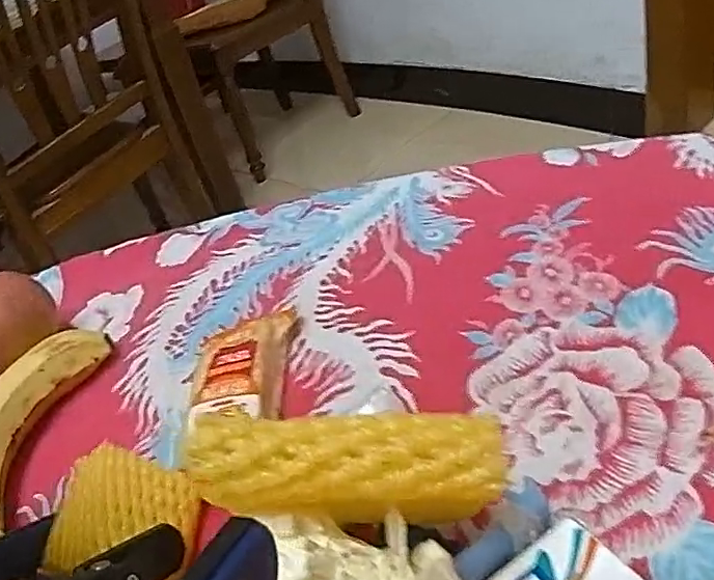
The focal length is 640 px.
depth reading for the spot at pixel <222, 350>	0.301 metres
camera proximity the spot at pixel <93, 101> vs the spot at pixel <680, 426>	the spot at pixel <680, 426>
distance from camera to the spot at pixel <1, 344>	0.335 metres
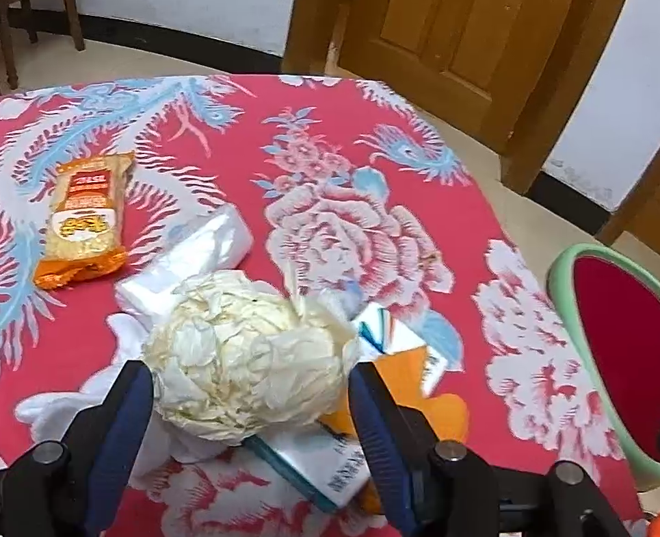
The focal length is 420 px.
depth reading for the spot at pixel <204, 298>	0.128 metres
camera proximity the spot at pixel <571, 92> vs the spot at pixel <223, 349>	the spot at pixel <223, 349>
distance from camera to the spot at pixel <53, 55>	1.349 metres
